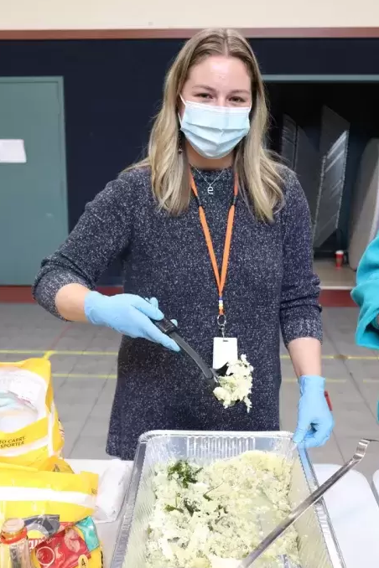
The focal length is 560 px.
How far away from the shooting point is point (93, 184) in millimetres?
5686

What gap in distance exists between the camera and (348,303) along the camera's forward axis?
5.67 meters

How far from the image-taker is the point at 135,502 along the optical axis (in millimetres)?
1049

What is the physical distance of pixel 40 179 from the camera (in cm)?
562

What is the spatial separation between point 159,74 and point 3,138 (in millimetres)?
1660

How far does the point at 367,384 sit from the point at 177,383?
107 inches

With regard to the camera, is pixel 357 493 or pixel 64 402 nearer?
pixel 357 493

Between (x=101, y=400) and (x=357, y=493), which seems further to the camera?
(x=101, y=400)

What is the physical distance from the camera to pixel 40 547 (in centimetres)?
92

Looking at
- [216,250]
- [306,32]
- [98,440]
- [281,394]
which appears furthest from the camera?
[306,32]

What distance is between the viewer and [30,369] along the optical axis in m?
1.15

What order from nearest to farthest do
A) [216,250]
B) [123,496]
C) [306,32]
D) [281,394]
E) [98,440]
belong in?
[123,496]
[216,250]
[98,440]
[281,394]
[306,32]

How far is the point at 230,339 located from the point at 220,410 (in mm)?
199

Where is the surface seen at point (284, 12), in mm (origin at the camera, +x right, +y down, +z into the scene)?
(887, -2527, 5198)

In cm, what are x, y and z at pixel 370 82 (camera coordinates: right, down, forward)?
(176, -197, 545)

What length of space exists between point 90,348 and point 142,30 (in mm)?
3000

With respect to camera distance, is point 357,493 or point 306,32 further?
point 306,32

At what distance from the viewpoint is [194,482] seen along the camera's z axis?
1.22 m

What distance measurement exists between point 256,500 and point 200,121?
904 mm

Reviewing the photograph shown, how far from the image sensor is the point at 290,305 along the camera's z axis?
5.11 ft

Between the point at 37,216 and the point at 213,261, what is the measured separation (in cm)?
458

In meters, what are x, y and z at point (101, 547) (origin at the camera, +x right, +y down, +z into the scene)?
(-0.16, 0.48, 1.03)

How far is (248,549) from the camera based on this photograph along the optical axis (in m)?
1.02
